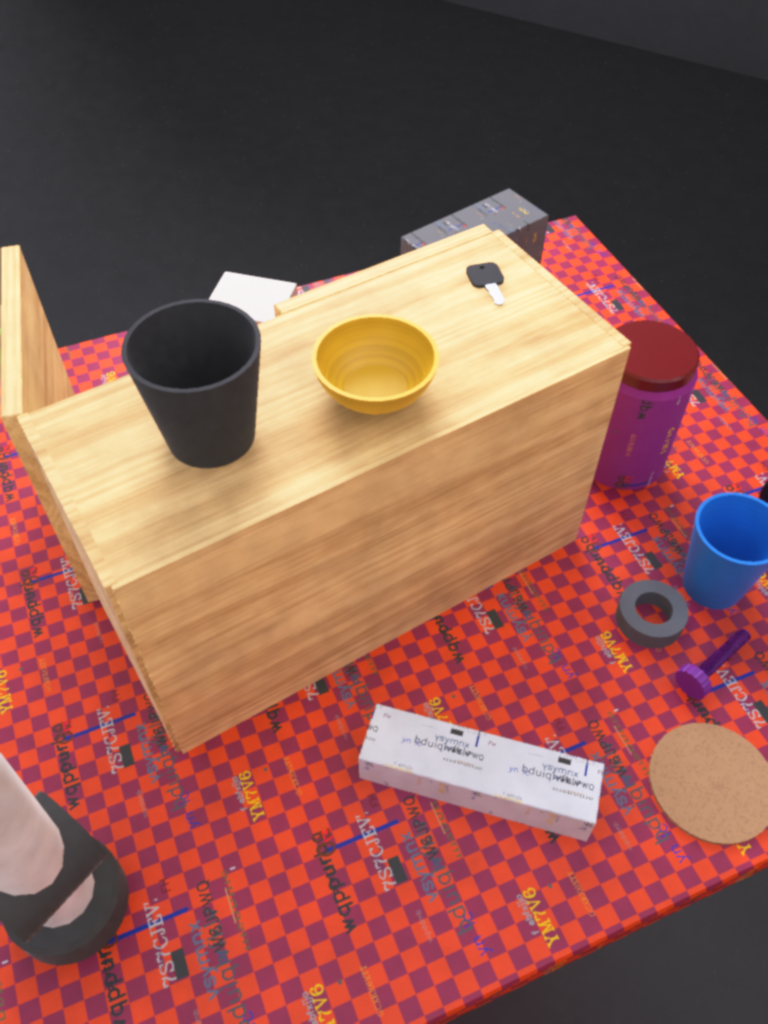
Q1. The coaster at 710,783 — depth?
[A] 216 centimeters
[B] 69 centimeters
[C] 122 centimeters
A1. [B] 69 centimeters

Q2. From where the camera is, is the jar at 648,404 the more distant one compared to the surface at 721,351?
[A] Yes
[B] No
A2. [B] No

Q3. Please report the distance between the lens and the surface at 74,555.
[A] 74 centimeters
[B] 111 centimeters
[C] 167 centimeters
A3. [A] 74 centimeters

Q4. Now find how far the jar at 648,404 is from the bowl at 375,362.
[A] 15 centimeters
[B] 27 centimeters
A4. [B] 27 centimeters

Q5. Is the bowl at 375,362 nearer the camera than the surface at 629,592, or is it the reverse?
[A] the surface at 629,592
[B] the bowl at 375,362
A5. [B] the bowl at 375,362

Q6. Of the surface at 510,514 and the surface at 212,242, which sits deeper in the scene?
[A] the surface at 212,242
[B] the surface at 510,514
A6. [A] the surface at 212,242

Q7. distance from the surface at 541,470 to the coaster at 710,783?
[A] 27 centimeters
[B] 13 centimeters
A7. [A] 27 centimeters

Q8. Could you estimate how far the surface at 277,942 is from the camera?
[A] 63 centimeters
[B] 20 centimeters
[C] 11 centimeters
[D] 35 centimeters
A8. [A] 63 centimeters

